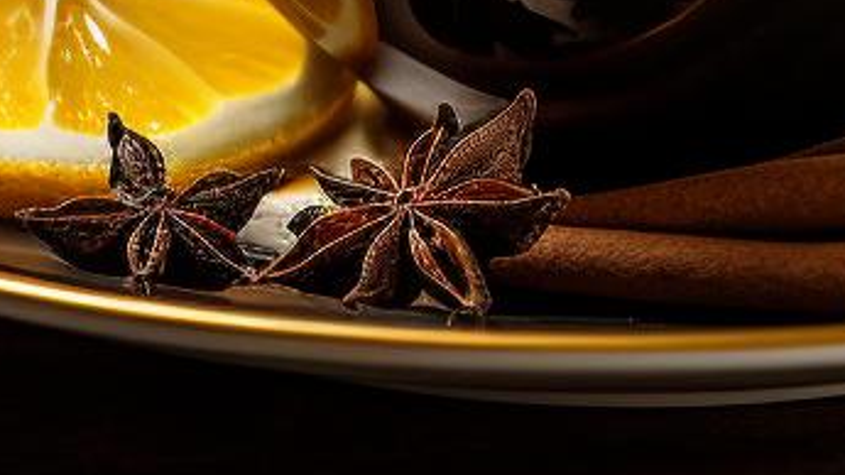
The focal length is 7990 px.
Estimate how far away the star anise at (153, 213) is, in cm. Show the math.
Endpoints: (36, 211), (248, 276)
Actual size ≈ 1.7 cm
Apparent size = √((248 - 36)² + (276 - 211)²) = 222 px
Distance = focal length × actual size / apparent size = 7990 × 1.7 / 222 = 61.2 cm
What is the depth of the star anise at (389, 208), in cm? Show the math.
Endpoints: (252, 279), (534, 140)
Actual size ≈ 2.5 cm
Apparent size = √((534 - 252)² + (279 - 140)²) = 314 px
Distance = focal length × actual size / apparent size = 7990 × 2.5 / 314 = 63.6 cm
